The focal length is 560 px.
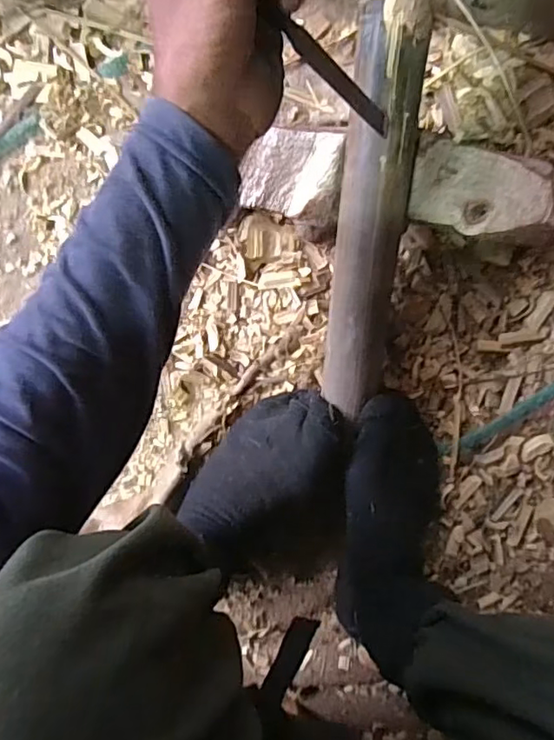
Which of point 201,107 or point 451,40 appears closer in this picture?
point 201,107

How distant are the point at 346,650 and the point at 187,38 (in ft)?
1.862

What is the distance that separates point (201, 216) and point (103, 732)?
23.7 centimetres

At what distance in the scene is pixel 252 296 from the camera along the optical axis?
531mm

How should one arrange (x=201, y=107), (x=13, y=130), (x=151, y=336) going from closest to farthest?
(x=201, y=107) < (x=151, y=336) < (x=13, y=130)

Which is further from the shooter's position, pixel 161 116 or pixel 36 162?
pixel 36 162

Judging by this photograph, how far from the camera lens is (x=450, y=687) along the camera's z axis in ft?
1.144

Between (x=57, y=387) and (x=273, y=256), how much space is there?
0.901 ft

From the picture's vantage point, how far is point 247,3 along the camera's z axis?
273 mm

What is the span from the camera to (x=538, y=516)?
0.560m

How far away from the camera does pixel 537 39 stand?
46.4 cm

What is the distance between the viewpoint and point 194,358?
0.542m

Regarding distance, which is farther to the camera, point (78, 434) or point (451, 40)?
point (451, 40)

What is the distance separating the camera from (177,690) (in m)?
0.170

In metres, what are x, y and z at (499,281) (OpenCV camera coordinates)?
(0.211, -0.085, 0.517)

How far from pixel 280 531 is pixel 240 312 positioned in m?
0.222

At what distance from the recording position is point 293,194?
48.3cm

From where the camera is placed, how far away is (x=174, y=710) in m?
0.163

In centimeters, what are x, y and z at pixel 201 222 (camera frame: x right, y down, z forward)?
(-4.0, -8.3, 31.0)

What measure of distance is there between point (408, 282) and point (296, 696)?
434 millimetres

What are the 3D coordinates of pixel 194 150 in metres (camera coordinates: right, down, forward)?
(-0.042, -0.114, 0.287)

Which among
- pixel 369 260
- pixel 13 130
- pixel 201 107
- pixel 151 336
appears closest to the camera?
pixel 201 107

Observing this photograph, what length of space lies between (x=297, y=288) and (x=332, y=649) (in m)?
0.373
